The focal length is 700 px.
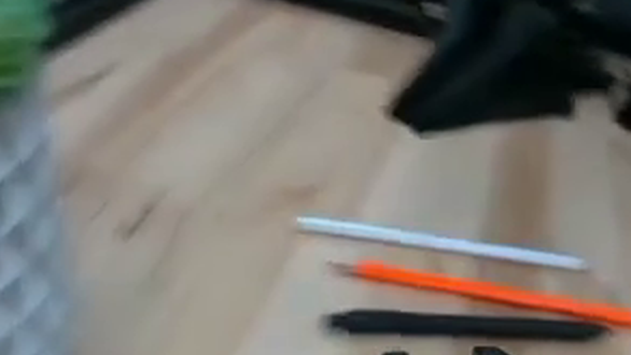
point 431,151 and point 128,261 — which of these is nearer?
point 128,261

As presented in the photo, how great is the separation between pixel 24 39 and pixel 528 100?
0.746ft

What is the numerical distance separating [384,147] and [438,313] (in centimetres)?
16.1

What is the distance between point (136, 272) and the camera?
340 mm

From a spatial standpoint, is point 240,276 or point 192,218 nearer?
point 240,276

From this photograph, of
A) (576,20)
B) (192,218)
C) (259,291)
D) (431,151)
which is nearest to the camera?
(576,20)

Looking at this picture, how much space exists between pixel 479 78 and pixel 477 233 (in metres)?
0.112

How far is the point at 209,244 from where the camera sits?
0.365 metres

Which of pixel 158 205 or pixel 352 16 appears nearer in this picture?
pixel 158 205

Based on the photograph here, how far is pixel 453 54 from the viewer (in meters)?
0.353

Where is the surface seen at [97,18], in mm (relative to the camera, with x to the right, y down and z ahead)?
(-167, -122, 572)

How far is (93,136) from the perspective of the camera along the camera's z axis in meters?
0.436

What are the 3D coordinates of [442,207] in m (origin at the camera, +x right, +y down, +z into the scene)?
(0.079, 0.019, 0.425)

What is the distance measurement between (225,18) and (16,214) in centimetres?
43.5

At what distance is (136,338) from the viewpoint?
304mm

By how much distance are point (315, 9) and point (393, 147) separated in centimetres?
24.3

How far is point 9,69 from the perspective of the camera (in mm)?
196

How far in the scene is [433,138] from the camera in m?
0.497

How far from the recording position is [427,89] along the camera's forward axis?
34.9 cm

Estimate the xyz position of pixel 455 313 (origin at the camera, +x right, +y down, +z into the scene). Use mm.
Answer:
(71, 69, 345)

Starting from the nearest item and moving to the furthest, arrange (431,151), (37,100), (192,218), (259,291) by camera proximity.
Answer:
(37,100), (259,291), (192,218), (431,151)

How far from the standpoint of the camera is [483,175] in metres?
0.465

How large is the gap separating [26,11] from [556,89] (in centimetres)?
23.4
